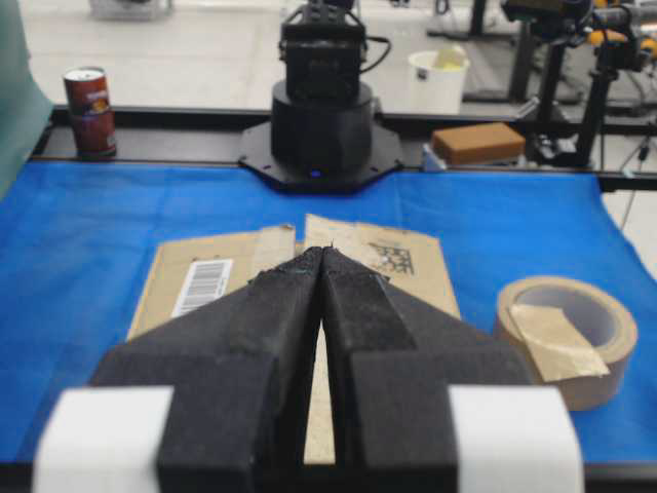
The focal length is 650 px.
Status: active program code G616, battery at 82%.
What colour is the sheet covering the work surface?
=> The sheet is blue.
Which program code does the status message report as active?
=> G616
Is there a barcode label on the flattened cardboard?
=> Yes, a white label with a barcode is stuck on the left side of the cardboard.
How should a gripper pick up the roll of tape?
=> Grip it by the wall of the ring, with one finger inside the hole and one outside, and keep clear of the loose end.
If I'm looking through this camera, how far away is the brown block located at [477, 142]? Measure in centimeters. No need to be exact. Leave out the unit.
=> 82
